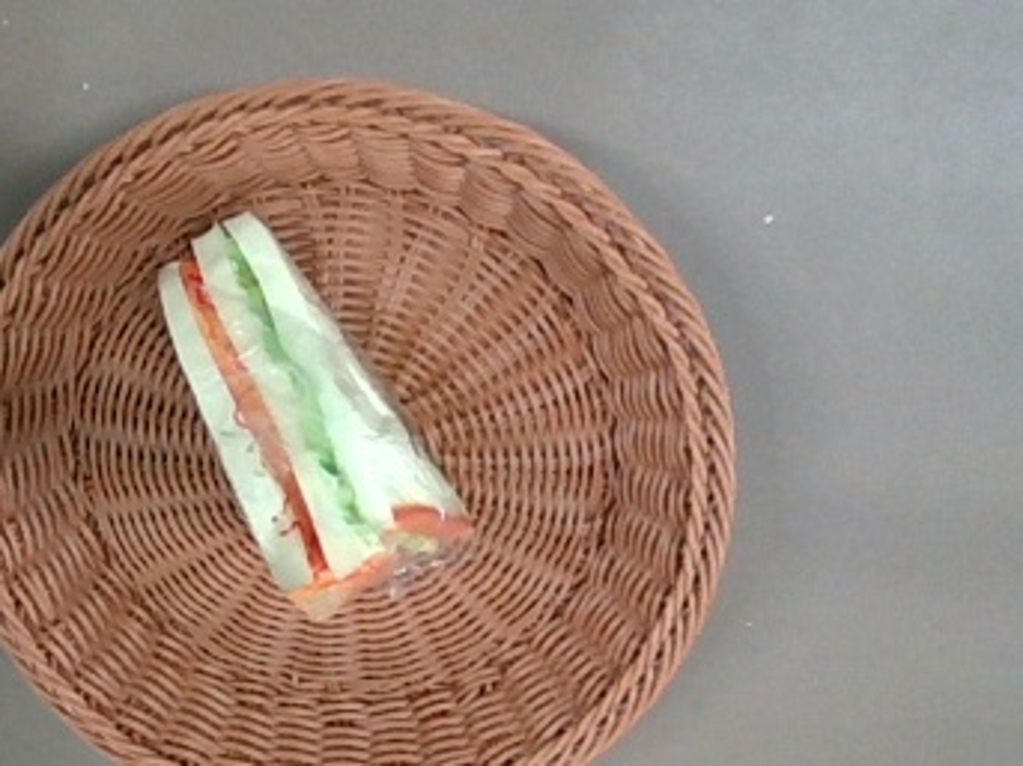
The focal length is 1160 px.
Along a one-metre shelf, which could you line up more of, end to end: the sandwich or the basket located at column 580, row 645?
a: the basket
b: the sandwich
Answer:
b
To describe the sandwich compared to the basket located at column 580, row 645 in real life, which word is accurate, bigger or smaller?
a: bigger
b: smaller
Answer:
b
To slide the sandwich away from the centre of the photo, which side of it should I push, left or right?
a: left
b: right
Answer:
b
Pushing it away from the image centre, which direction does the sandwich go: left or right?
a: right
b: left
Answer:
b
